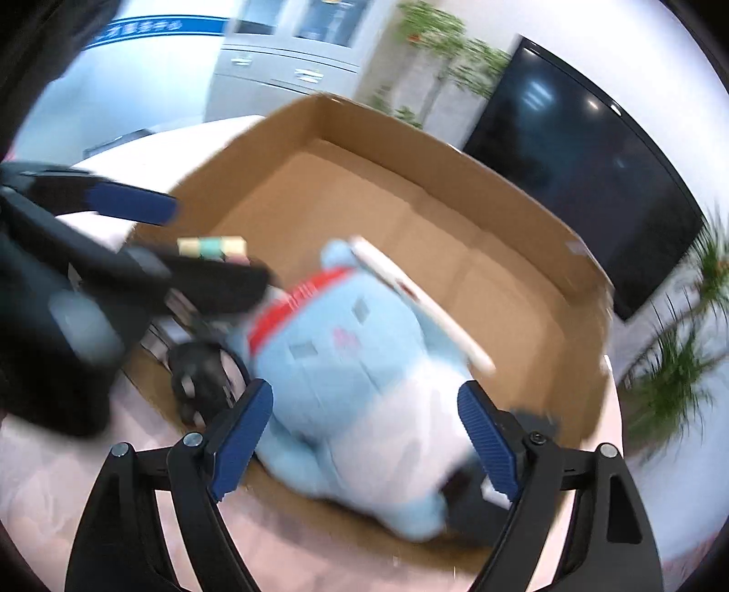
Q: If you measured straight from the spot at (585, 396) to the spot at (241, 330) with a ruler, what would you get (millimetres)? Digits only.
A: 312
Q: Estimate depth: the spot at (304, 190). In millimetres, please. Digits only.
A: 303
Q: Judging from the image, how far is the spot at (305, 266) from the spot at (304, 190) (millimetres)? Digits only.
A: 102
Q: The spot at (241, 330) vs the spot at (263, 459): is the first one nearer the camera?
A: no
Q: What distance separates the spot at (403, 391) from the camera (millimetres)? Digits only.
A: 154
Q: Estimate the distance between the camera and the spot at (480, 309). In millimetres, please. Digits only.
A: 283
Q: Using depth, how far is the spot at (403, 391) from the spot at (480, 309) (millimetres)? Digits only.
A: 171
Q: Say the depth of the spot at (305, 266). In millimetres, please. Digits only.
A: 268
